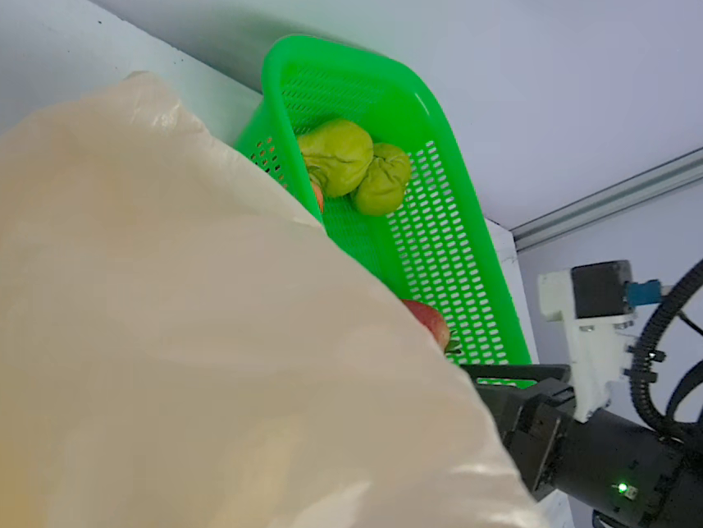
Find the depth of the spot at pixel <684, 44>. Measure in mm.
662
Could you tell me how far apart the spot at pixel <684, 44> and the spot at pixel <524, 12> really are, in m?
0.188
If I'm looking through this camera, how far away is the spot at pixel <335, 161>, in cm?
52.1
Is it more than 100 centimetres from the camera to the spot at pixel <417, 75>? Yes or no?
no
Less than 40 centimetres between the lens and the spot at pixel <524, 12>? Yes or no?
no
